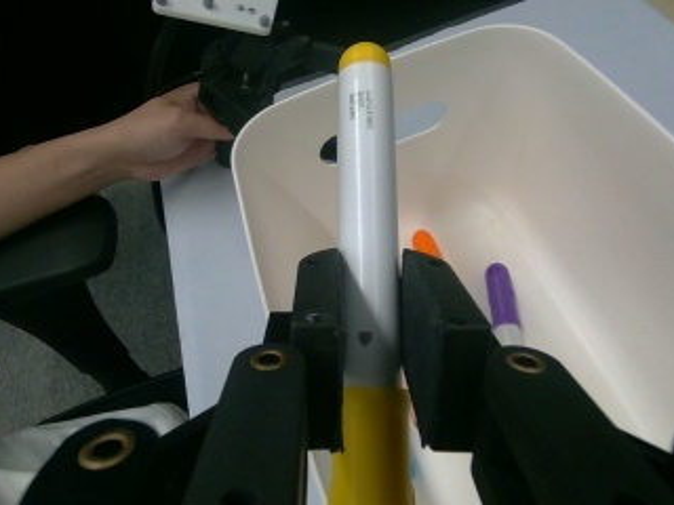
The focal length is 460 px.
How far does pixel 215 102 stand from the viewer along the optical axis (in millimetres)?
328

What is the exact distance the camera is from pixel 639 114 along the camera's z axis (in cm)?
20.2

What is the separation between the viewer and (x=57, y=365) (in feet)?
3.65

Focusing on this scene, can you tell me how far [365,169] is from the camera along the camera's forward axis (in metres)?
0.10

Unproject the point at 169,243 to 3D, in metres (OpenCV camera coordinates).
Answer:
(-0.146, -0.008, 0.393)

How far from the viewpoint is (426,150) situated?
12.04 inches

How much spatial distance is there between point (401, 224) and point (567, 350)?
0.14 metres

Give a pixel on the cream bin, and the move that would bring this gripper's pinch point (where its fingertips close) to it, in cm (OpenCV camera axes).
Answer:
(616, 158), offset (13.1, -5.5, 11.5)

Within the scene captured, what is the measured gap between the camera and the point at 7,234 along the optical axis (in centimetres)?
36.9

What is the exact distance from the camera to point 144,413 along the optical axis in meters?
0.41

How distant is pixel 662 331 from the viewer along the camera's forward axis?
239 mm

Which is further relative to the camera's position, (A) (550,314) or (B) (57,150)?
(B) (57,150)

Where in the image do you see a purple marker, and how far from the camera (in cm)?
(500, 301), 29.7 cm

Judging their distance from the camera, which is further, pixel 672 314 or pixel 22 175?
pixel 22 175

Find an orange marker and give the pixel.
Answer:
[426, 245]

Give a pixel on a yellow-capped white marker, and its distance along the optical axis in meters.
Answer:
[367, 198], 0.102 meters

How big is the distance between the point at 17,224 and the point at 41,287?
0.189 ft

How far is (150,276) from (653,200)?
3.897ft

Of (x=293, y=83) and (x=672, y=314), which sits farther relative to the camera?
(x=293, y=83)

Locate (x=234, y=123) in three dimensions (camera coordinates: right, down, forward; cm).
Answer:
(-7.5, -9.5, 33.2)

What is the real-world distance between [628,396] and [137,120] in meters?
0.38
